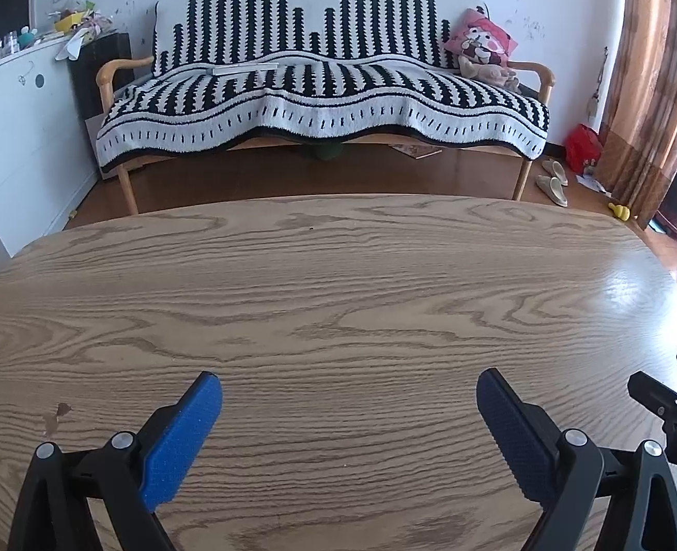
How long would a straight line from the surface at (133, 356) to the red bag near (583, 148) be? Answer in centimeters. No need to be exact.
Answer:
258 centimeters
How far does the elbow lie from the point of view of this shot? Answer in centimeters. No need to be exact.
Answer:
no elbow in view
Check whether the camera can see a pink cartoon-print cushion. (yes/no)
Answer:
yes
